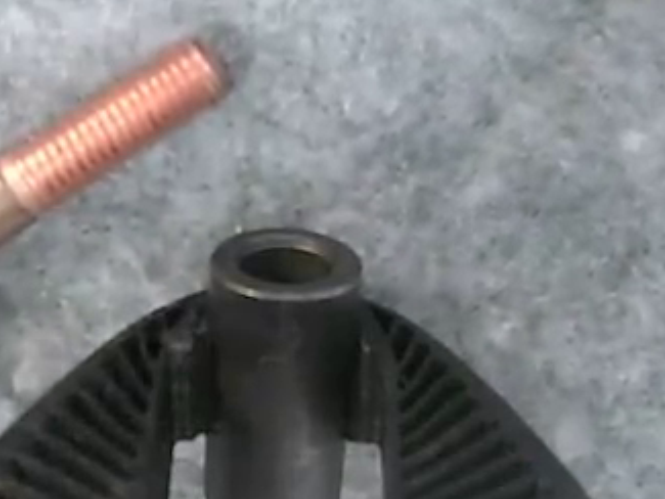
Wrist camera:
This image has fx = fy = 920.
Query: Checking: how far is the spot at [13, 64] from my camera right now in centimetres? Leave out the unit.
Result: 12.0
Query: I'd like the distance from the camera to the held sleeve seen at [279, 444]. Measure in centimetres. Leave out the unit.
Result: 11.3
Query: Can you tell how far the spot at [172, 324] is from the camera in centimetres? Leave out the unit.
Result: 11.9
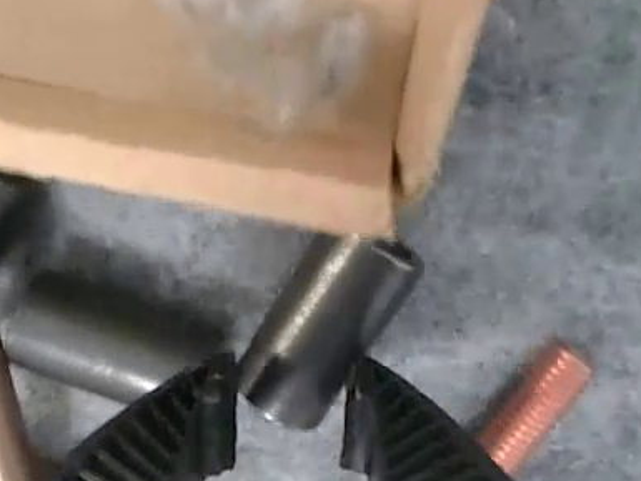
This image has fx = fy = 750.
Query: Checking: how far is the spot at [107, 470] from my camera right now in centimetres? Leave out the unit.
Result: 9.7
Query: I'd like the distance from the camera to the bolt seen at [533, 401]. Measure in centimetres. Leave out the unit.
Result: 12.7
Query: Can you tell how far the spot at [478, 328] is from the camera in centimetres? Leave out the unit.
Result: 13.3
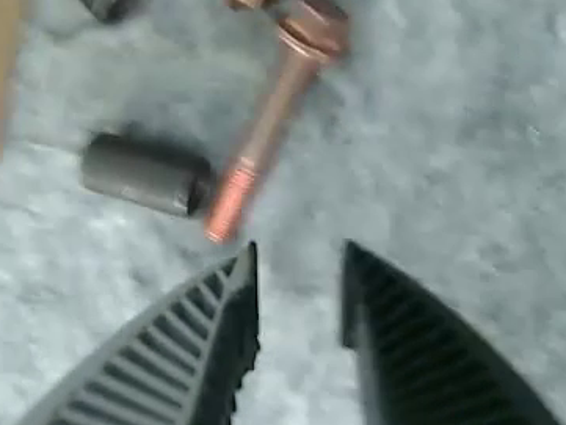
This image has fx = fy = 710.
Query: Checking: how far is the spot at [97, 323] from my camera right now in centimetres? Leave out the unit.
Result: 23.8
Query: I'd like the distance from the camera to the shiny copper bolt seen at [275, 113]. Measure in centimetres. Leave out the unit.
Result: 18.4
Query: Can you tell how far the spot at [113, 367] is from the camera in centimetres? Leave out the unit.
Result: 10.0
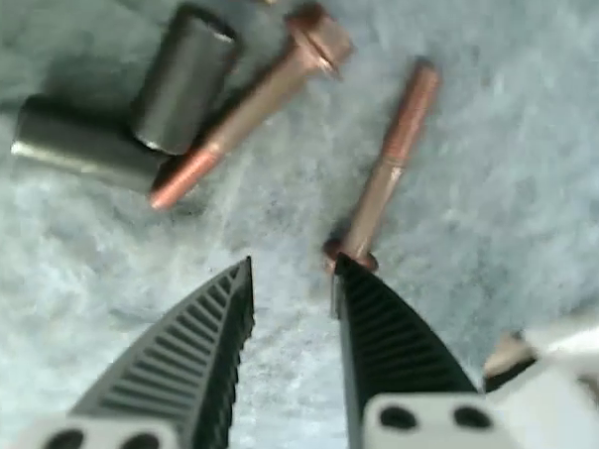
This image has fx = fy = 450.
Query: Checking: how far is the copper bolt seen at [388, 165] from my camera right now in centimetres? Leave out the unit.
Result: 15.3
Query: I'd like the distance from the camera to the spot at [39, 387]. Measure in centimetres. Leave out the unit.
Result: 18.5
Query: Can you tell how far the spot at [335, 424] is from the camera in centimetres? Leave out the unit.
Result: 23.7
